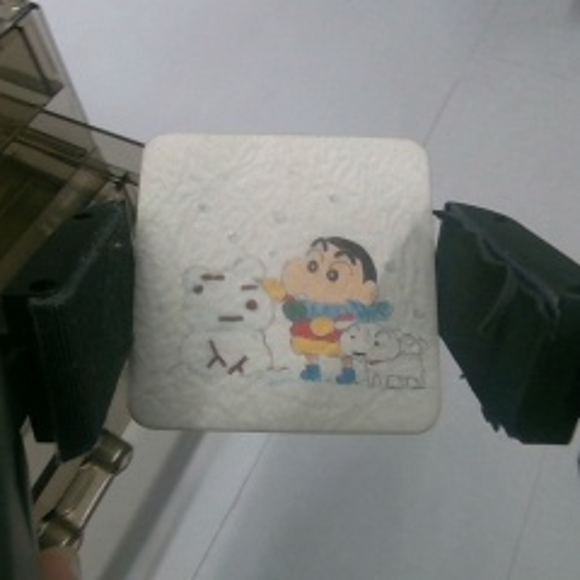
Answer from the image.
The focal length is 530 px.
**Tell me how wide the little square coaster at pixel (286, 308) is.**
5.2 centimeters.

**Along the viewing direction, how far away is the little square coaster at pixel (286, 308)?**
8.9 centimeters.

